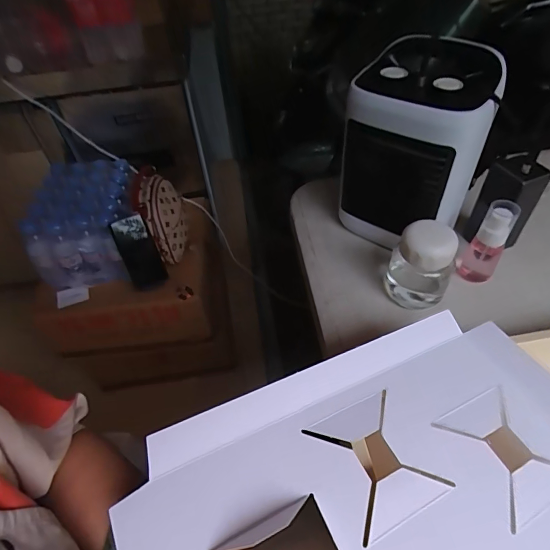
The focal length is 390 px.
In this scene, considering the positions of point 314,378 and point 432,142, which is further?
point 432,142

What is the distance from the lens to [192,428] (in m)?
0.292

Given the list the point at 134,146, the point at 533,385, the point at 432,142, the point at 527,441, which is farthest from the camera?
the point at 134,146

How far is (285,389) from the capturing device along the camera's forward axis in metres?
0.321

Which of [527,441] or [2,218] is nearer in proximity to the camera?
[527,441]

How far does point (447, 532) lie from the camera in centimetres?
27.1

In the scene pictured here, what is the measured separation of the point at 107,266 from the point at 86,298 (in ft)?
0.314

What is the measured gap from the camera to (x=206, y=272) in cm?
114.3

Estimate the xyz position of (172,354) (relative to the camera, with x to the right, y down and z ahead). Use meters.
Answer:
(-0.306, 0.238, 1.154)

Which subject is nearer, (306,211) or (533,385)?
(533,385)

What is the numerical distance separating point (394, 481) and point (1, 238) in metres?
1.454

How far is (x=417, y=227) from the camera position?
18.05 inches

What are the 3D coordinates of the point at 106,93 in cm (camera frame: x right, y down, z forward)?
(-43.7, -46.9, 100.0)

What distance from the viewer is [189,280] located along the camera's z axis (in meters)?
1.061

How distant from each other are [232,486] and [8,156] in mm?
1216

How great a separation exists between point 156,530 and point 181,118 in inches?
38.31

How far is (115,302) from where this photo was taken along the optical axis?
0.943 meters

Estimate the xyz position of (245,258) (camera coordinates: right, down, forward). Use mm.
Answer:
(-154, -88, 2024)

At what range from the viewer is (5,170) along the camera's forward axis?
1.142 m

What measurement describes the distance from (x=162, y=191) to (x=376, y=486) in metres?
0.851

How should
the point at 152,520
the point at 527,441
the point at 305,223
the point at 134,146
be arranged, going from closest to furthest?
the point at 152,520 < the point at 527,441 < the point at 305,223 < the point at 134,146

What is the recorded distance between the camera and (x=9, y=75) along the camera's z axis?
3.140 feet

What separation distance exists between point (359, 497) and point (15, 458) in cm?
23.7
